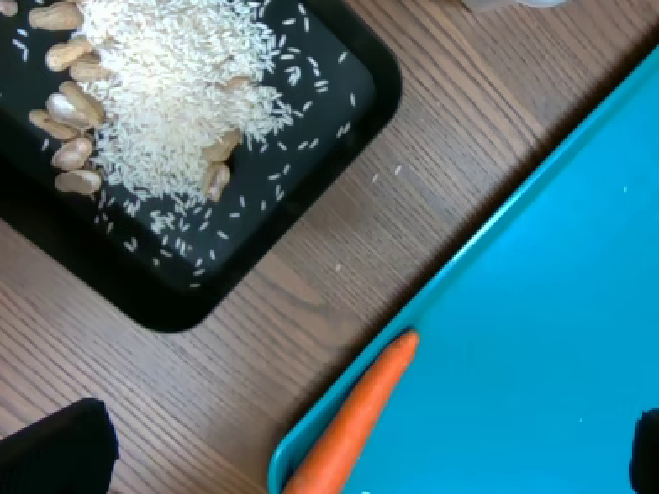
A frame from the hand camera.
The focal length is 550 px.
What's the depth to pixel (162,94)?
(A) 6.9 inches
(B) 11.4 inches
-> (B)
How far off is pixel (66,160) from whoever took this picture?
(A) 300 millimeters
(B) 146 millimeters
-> (A)
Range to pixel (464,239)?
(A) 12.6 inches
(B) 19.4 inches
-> (A)
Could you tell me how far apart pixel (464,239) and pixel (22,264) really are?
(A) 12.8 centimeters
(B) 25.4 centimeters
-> (B)
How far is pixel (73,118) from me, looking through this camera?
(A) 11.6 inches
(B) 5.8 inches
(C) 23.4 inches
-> (A)
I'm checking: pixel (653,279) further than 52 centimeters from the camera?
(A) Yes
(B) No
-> (B)
